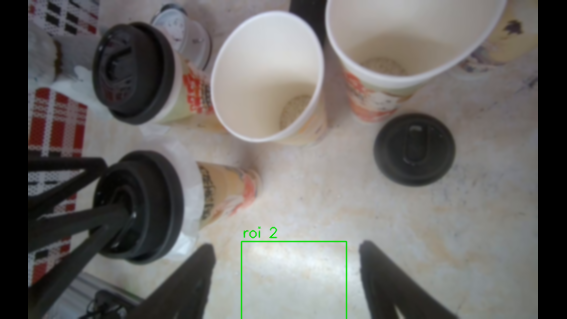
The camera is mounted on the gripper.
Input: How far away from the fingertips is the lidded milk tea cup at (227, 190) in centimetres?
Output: About 13.4 centimeters.
